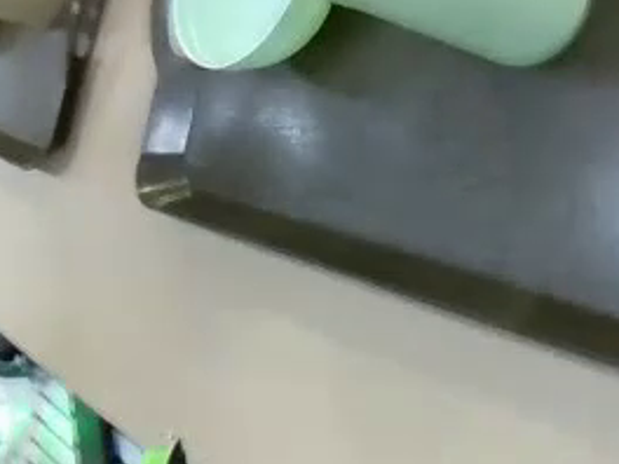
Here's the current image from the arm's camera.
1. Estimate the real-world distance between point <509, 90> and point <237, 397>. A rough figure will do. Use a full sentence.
distance from point <509, 90> to point <237, 397> is roughly 24 cm
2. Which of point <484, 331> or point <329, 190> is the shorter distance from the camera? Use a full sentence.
Of point <484, 331> and point <329, 190>, nearest the camera position is point <484, 331>.
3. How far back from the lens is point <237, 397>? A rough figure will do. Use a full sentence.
Point <237, 397> sits 49 cm from the camera.
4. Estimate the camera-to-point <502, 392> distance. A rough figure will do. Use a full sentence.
The distance from the camera to point <502, 392> is 37 cm.
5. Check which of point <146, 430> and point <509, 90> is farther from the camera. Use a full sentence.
Between point <146, 430> and point <509, 90>, the one lying at greater depth is point <146, 430>.
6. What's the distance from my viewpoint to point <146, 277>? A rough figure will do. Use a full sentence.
The z-distance from the camera to point <146, 277> is 58 cm.
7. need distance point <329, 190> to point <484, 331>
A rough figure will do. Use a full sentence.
Measured point to point, point <329, 190> and point <484, 331> are 12 cm apart.
